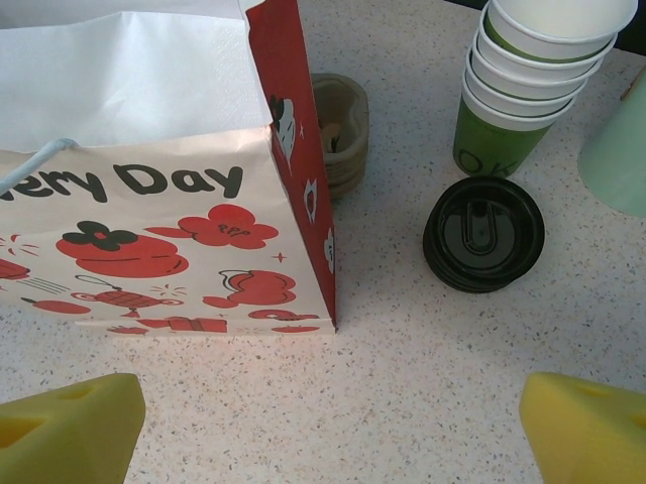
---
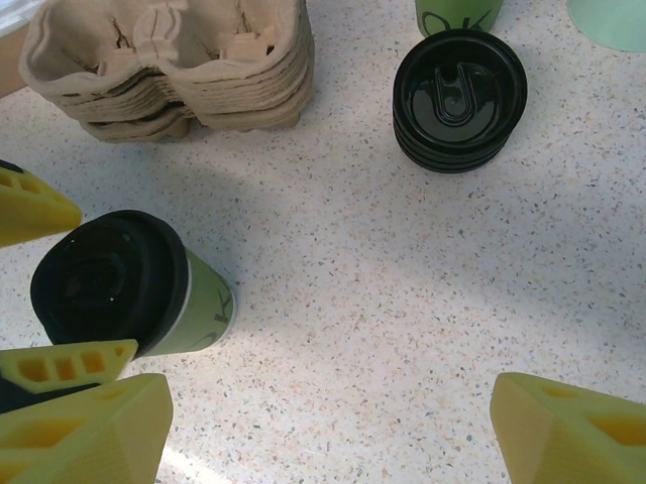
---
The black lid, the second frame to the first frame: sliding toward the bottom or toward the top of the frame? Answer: Toward the bottom
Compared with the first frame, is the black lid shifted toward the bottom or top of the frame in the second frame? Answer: Top
